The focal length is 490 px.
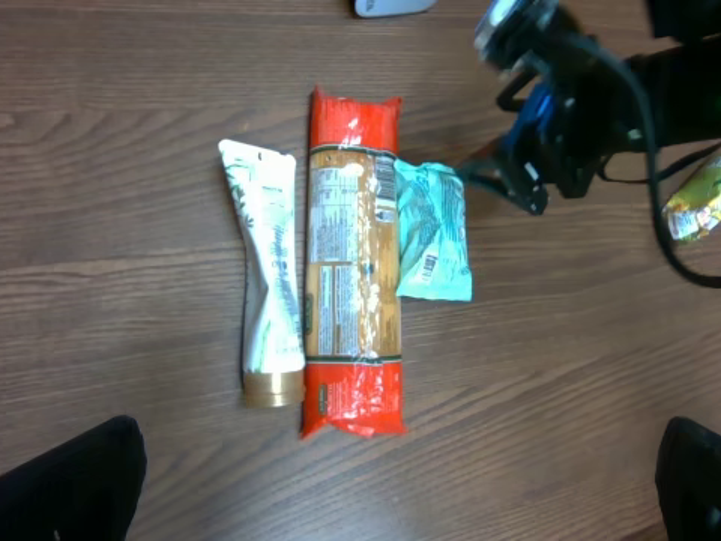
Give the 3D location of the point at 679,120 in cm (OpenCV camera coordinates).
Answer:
(18.3, -8.6, 26.7)

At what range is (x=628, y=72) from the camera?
0.926 feet

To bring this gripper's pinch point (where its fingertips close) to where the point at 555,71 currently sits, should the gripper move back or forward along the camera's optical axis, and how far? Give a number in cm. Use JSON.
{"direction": "forward", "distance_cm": 20.7}

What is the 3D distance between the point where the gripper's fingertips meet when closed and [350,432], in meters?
0.327

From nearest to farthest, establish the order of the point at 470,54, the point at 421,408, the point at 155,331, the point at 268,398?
the point at 268,398 < the point at 155,331 < the point at 421,408 < the point at 470,54

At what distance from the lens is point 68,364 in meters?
0.387

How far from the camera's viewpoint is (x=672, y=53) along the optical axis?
0.878ft

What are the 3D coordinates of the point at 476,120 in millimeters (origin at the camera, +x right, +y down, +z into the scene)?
(121, -155, 499)

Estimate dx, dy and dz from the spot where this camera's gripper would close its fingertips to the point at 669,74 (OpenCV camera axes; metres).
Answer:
(0.171, -0.146, 0.170)

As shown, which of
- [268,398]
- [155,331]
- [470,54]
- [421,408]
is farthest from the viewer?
[470,54]

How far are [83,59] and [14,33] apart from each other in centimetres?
5.2

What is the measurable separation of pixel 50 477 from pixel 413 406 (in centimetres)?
39.5

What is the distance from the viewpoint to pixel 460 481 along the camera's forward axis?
447 millimetres

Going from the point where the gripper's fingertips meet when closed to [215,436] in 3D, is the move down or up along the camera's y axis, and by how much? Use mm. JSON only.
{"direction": "down", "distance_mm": 101}

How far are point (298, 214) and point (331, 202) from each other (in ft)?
0.135

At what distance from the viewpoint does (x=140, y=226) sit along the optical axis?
0.412 metres

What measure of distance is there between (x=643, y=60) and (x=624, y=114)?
0.033m

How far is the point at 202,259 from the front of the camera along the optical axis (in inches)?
16.52

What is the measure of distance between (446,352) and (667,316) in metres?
0.274

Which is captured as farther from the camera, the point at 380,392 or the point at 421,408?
the point at 421,408

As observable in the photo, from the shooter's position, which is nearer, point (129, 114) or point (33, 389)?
point (33, 389)

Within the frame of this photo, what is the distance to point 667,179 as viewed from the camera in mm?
552

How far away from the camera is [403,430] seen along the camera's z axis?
42.2 centimetres

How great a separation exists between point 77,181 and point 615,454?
1.852 ft

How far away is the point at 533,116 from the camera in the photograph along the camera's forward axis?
313 millimetres

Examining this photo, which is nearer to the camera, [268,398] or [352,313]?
[268,398]

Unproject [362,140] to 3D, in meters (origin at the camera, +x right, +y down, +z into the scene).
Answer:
(0.003, -0.113, 0.426)
